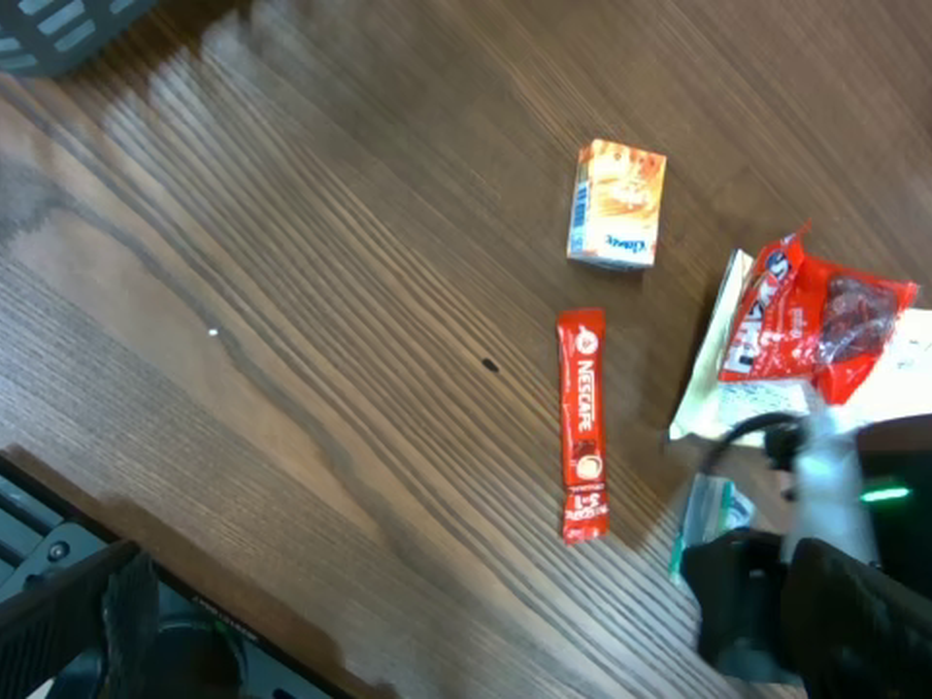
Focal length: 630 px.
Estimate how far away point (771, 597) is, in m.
0.290
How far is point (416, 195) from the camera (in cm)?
38.8
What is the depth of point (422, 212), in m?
0.390
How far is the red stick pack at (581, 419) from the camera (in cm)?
42.5
